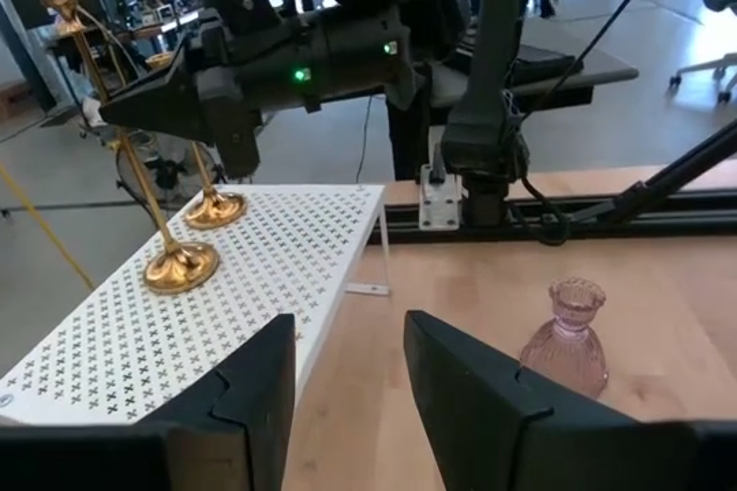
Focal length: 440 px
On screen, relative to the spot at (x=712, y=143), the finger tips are lower.
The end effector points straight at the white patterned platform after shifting 5.1 inches to the left and 4.5 inches down.
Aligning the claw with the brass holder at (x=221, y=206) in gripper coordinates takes 3.8 inches to the left and 2.3 inches down.
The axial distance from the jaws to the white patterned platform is 7.1 inches.
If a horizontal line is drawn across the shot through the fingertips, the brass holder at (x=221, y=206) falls above it.
